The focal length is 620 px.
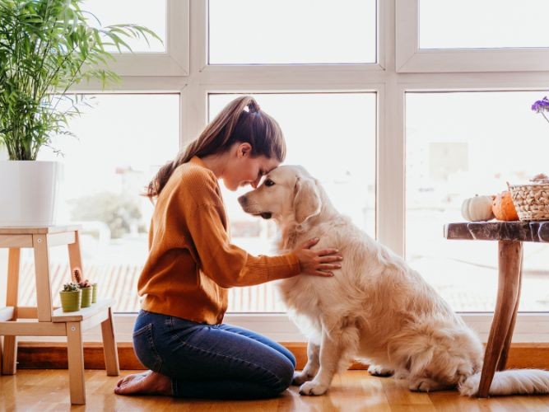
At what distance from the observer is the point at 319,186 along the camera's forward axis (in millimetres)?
2436

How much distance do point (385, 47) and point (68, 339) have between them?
1.87 metres

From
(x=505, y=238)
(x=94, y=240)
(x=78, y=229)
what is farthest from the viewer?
(x=94, y=240)

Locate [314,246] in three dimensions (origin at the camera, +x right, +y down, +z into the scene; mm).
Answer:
(155, 156, 2372)

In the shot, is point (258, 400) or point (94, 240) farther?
point (94, 240)

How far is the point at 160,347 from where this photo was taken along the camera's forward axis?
225cm

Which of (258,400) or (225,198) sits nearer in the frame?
(258,400)

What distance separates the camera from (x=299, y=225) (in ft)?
7.93

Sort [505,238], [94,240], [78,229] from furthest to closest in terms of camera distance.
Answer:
[94,240] → [78,229] → [505,238]

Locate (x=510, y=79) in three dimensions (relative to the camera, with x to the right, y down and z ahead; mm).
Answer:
(1096, -586, 2854)

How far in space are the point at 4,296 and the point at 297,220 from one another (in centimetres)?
149

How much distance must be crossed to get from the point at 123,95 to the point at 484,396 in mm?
2073

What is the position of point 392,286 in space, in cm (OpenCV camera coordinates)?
(45, 31, 237)

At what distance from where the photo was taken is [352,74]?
2.90 m

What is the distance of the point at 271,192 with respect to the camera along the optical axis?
2.41 m

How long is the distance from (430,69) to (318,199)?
96 cm

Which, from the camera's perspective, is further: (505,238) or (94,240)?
(94,240)

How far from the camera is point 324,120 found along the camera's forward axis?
300 cm

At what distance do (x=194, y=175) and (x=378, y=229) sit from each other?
104cm

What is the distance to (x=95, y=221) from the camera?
120 inches

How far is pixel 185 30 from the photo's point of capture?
2.90 m

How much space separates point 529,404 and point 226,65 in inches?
75.9

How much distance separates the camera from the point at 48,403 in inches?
90.3
